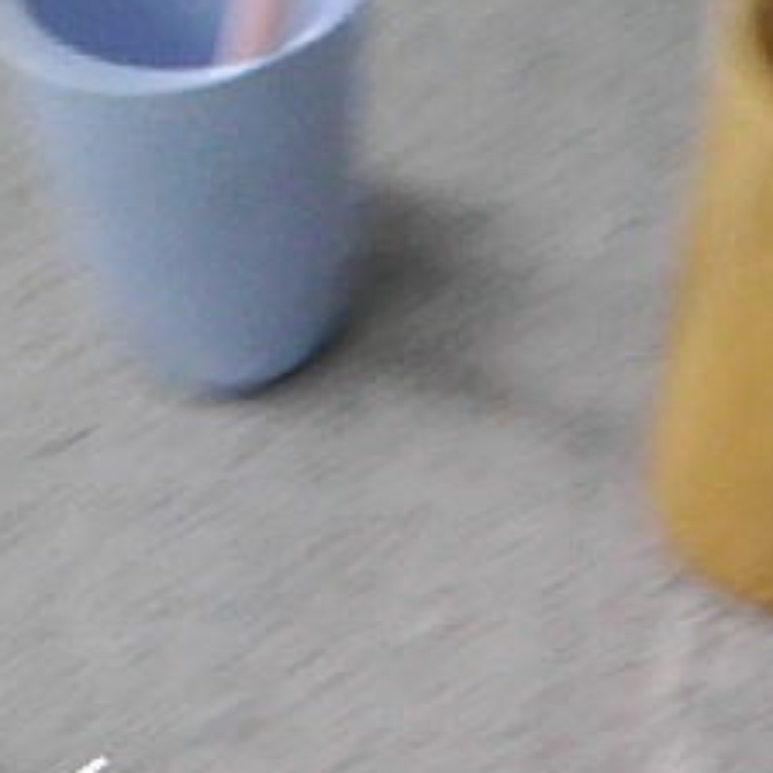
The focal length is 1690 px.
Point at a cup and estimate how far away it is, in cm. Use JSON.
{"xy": [194, 170], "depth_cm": 35.3}
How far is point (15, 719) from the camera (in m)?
0.37
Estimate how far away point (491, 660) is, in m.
0.38
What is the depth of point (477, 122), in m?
0.49
